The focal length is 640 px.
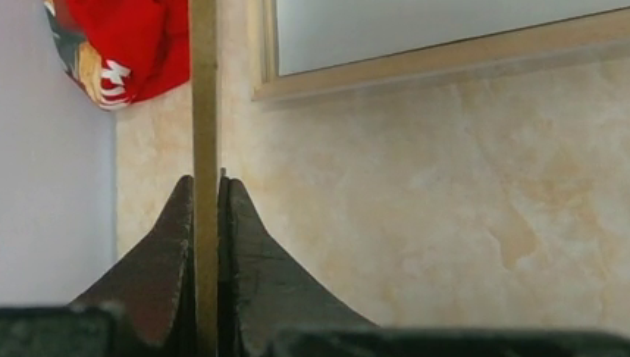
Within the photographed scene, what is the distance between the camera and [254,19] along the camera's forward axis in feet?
1.92

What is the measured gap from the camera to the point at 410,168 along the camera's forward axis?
0.50 m

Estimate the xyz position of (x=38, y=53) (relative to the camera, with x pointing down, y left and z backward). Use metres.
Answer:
(-0.145, 0.323, -0.695)

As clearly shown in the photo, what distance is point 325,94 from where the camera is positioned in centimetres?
54.7

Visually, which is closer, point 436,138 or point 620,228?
point 620,228

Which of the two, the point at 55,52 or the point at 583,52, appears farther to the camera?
the point at 55,52

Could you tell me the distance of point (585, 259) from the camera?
1.409 ft

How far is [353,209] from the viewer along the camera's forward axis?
21.01 inches

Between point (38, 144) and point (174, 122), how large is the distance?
17.0 cm

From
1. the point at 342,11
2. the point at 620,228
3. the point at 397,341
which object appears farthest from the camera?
the point at 342,11

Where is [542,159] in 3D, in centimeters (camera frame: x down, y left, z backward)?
(-1.4, -14.6, -44.2)

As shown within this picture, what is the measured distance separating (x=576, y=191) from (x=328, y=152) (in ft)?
0.64

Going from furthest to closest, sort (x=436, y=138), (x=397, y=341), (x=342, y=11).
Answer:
(x=342, y=11) > (x=436, y=138) > (x=397, y=341)

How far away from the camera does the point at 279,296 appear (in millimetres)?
84

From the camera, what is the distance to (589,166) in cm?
42.6

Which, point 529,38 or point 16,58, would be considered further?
point 16,58

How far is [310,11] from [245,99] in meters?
0.11

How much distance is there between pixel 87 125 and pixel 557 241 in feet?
1.76

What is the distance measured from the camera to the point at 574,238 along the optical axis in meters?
0.43

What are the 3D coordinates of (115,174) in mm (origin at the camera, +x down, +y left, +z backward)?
(-5, 240, -739)

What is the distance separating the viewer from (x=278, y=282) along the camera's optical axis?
89mm

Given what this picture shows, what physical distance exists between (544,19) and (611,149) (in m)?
0.09

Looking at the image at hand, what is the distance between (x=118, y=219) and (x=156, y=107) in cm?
14.8
